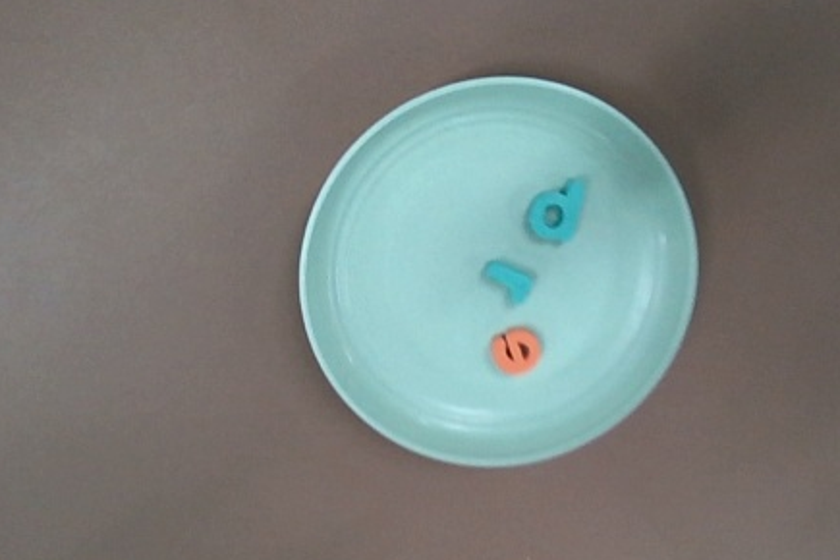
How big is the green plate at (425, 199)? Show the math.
True size ~ 19.7 cm
Edge pixels: (300, 271), (696, 271)
Apparent size = 696 - 300 = 396 px
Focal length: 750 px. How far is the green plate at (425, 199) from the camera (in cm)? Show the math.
Depth = focal length * true size / apparent size = 750 * 19.7 / 396 = 37.3 cm
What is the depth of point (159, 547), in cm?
42.4
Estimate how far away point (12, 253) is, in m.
0.355
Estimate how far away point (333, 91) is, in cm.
34.9
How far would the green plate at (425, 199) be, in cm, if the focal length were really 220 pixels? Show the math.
Depth = focal length * true size / apparent size = 220 * 19.7 / 396 = 10.9 cm
